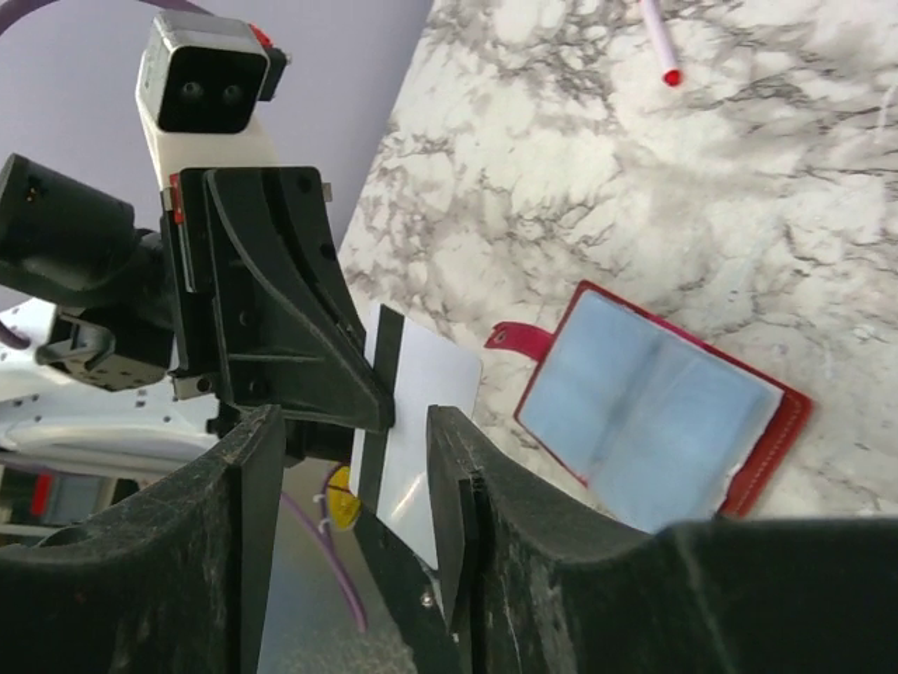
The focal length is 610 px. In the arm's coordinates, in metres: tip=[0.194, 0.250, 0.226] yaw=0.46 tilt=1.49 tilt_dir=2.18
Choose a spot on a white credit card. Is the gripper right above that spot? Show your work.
White credit card: at (431, 368)
Going straight down, the gripper lands at: (820, 517)
Gap right in the picture ≈ -0.021 m
Gap up in the picture ≈ 0.032 m
Picture right, in the arm's axes = (cos(yaw), sin(yaw)) = (cos(0.46), sin(0.46)) = (0.896, 0.444)
Picture up, in the arm's axes = (-sin(yaw), cos(yaw)) = (-0.444, 0.896)
Move = gap right × picture right + gap up × picture up = -0.021 × (0.896, 0.444) + 0.032 × (-0.444, 0.896) = (-0.033, 0.019) m
New position = tip + move = (0.194, 0.250) + (-0.033, 0.019) = (0.161, 0.269) m
Length of the move = √((-0.033)² + 0.019²) = 0.038 m
Lined up (within 0.02 m)? 0.038 ≥ 0.02, so no
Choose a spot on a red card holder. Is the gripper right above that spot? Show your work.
Red card holder: at (518, 337)
Going straight down, the gripper lands at: (820, 517)
Gap right in the picture ≈ -0.150 m
Gap up in the picture ≈ 0.160 m
Picture right, in the arm's axes = (cos(yaw), sin(yaw)) = (cos(0.46), sin(0.46)) = (0.896, 0.444)
Picture up, in the arm's axes = (-sin(yaw), cos(yaw)) = (-0.444, 0.896)
Move = gap right × picture right + gap up × picture up = -0.150 × (0.896, 0.444) + 0.160 × (-0.444, 0.896) = (-0.205, 0.077) m
New position = tip + move = (0.194, 0.250) + (-0.205, 0.077) = (-0.011, 0.327) m
Length of the move = √((-0.205)² + 0.077²) = 0.219 m
Lined up (within 0.02 m)? 0.219 ≥ 0.02, so no
